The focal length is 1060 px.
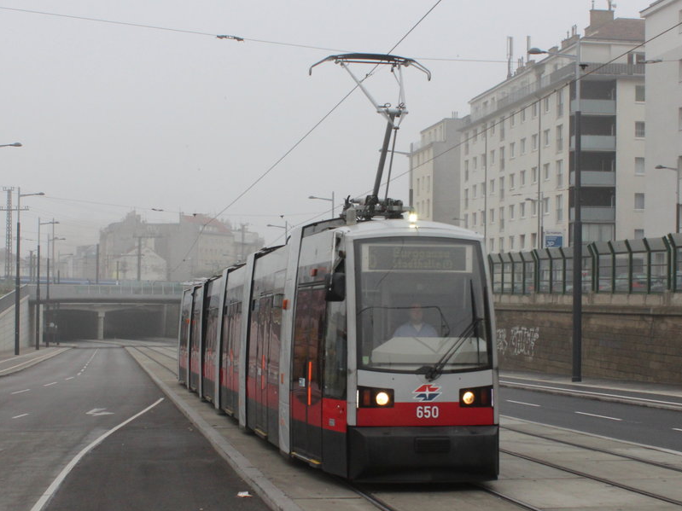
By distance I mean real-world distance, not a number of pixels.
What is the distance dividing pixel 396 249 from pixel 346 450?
2.20m

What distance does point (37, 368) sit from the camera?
176 ft

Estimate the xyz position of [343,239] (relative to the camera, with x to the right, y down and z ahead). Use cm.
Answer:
(3, -18, 1159)

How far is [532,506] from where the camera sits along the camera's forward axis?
9.94 meters

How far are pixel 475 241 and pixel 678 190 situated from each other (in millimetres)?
47329

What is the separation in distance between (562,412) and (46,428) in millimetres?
10458

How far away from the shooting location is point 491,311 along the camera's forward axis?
37.2 feet

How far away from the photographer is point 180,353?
33.7 m

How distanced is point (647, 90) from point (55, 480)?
55091 millimetres

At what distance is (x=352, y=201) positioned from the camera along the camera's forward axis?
14.5 meters

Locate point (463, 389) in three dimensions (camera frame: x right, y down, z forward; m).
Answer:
(1.27, 1.39, 11.00)

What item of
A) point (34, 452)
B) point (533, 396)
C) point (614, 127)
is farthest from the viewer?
point (614, 127)

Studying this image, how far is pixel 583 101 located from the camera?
2906 inches

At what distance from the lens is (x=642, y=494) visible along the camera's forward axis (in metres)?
10.6

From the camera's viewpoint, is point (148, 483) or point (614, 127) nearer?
point (148, 483)

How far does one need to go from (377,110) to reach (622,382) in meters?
16.2

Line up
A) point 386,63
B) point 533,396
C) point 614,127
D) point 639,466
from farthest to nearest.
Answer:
point 614,127, point 533,396, point 386,63, point 639,466

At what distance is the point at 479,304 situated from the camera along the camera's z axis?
11.3 m

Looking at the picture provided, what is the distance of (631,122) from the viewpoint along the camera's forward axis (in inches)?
2921

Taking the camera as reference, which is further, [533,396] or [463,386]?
[533,396]

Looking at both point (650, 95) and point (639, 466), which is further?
point (650, 95)

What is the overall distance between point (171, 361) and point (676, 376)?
3379cm

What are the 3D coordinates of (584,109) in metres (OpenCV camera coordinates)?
(16.90, -10.13, 74.18)
